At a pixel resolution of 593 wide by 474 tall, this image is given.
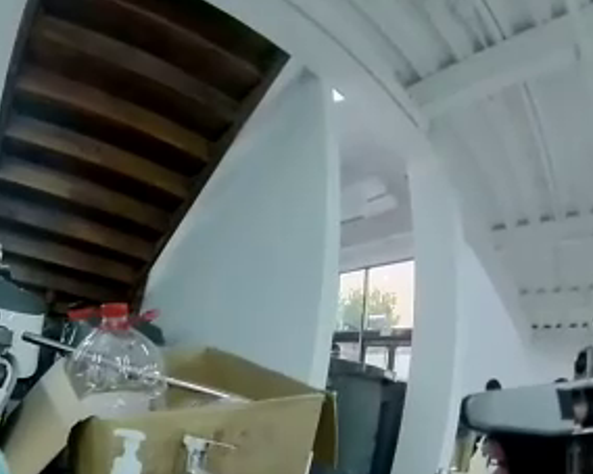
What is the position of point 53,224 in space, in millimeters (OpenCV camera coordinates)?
(-1540, -184, 1705)

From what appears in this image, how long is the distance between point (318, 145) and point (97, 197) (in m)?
1.33

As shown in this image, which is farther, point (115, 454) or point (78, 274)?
point (78, 274)

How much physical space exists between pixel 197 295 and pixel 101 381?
1.37m

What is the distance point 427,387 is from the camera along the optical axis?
1639mm

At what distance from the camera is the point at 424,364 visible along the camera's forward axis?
1706 mm

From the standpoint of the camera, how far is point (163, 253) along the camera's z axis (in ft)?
8.27

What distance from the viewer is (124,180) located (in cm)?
187.2

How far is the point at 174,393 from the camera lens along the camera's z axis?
0.78 metres

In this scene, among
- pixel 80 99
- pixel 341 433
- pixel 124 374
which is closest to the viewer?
pixel 124 374

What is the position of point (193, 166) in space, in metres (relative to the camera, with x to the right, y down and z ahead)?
(-0.616, -0.471, 2.004)

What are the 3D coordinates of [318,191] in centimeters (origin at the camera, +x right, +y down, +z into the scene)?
(9.6, -19.6, 148.8)

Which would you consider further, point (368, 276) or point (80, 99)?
point (368, 276)

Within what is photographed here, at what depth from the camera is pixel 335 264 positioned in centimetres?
135.3

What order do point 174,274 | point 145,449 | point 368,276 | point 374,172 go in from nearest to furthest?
point 145,449 → point 174,274 → point 374,172 → point 368,276

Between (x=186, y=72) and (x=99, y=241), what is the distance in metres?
1.22

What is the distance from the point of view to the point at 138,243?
2142 millimetres

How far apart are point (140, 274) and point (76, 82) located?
143.0 cm

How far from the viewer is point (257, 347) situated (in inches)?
52.76

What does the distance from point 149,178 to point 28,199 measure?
2.769 feet

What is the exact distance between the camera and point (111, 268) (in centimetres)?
214.8

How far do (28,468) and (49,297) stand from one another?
2.05 meters
